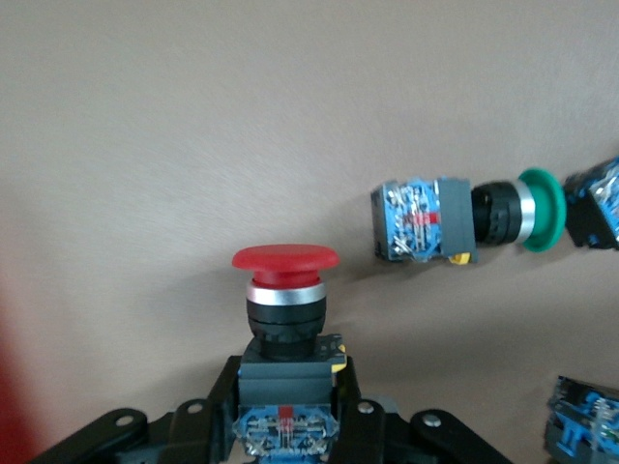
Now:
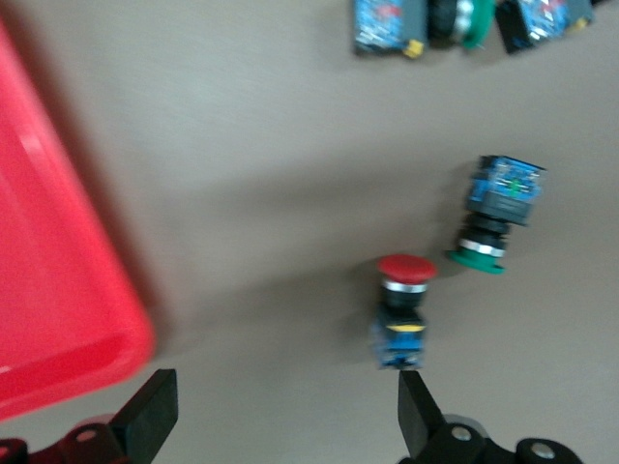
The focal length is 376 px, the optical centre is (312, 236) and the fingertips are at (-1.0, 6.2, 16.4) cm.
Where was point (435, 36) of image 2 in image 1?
[486, 240]
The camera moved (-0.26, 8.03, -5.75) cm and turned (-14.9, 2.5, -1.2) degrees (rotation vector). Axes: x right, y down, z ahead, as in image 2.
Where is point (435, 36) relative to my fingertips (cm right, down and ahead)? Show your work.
Match in image 1: (486, 240)
Lens distortion: small
Without the rotation = (486, 240) rotated by (14.9, -2.5, 1.2) degrees = (472, 145)
Parallax in y = 145 − 36 = 109 px
Pixels from centre = 145 − 236 = -91 px
Depth = (focal length × move down − pixels from centre × move ahead) / parallax = (376 × 8.03 − (-91) × (-5.75)) / 109 = (3019.28 − 523.25) / 109 = 2496.03 / 109 = 22.9 cm
Right of the camera ≈ 7.6 cm
Down from the camera ≈ -12.3 cm
From the fingertips = (right, down, depth) − fingertips = (7.6, -12.3, 22.9) − (-1.0, 6.2, 16.4) = (8.6, -18.5, 6.5) cm
Is that point where the fingertips would close? no
